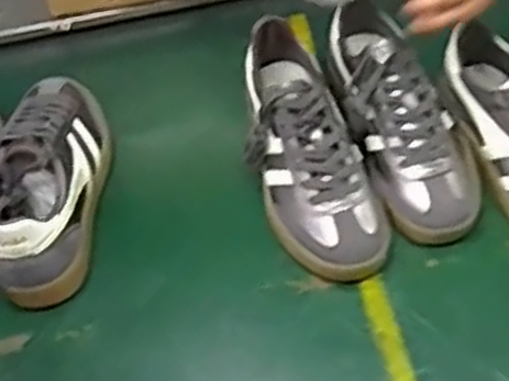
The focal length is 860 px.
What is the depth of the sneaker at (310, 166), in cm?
75.2
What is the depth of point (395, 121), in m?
0.722
